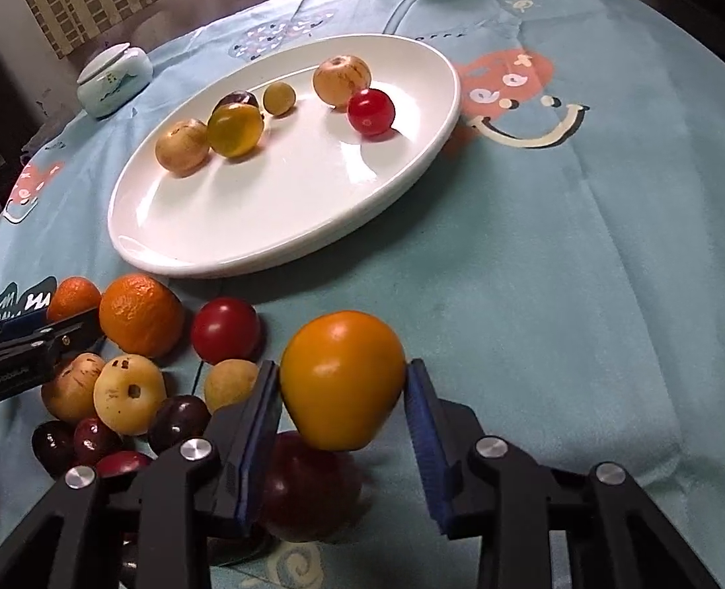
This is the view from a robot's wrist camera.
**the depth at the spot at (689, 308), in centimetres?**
Close to 12.8 centimetres.

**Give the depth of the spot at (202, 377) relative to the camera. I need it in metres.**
Estimated at 0.183 metres.

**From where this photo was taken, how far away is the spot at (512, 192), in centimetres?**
Close to 19.5 centimetres.

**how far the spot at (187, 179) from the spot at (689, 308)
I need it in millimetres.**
Best guess: 325 millimetres.

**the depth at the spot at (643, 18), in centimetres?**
About 24.8 centimetres from the camera.

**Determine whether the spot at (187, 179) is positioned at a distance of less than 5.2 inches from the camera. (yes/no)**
no

